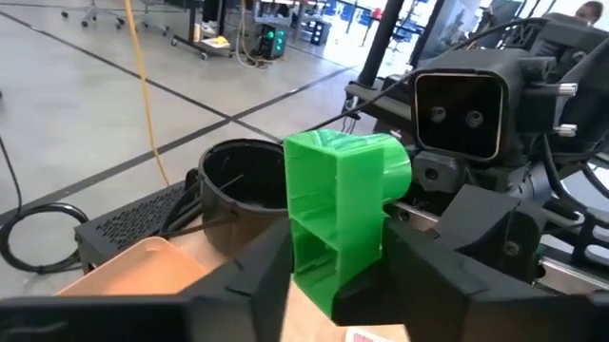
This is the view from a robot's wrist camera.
What is the range offset of the surface at (48,44) behind the surface at (495,265)? [mm]
3082
How much distance separates the camera from the surface at (313,256)? [mm]
114
Do you think the surface at (77,72) or the surface at (399,110) is closer to the camera?
surface at (399,110)
What's the distance from my viewpoint to the surface at (311,165)? [mm]
103
